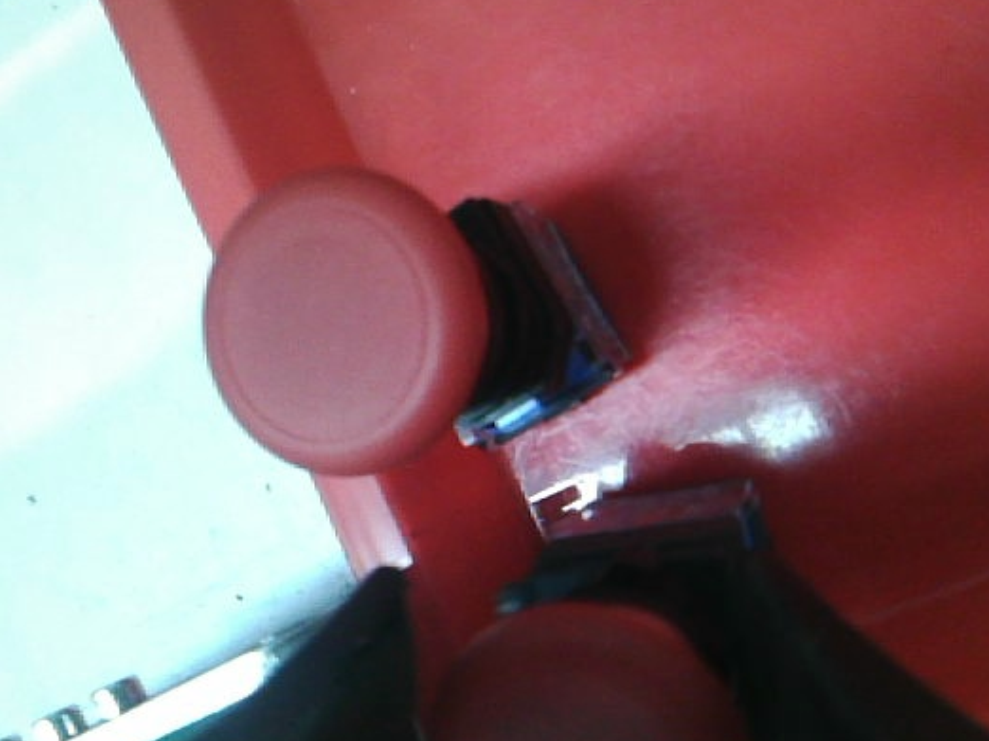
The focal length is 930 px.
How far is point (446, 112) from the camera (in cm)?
19.1
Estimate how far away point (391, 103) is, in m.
0.194
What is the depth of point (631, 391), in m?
0.182
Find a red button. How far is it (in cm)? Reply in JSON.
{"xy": [347, 313], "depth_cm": 11.4}
